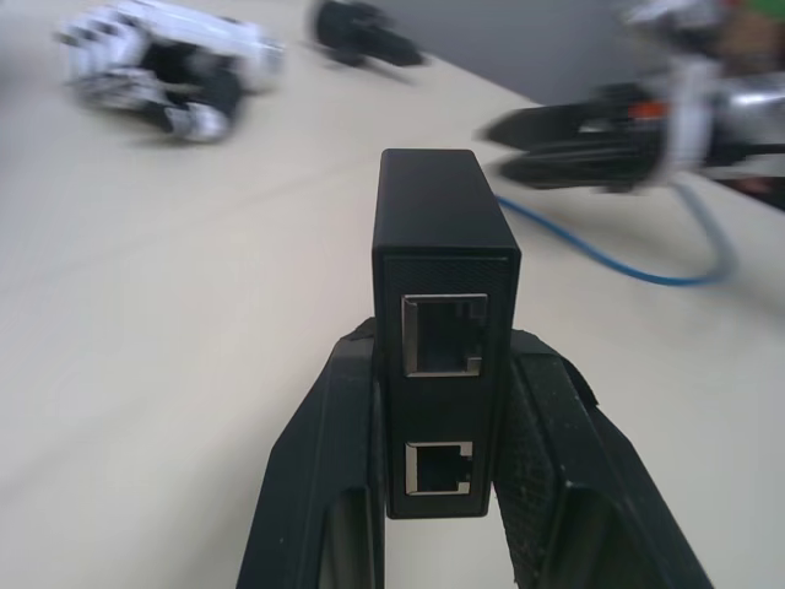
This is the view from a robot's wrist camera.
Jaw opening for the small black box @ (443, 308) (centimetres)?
About 1.9 cm
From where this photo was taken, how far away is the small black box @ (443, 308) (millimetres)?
About 71 mm
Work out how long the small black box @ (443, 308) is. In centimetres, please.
About 7.3 cm
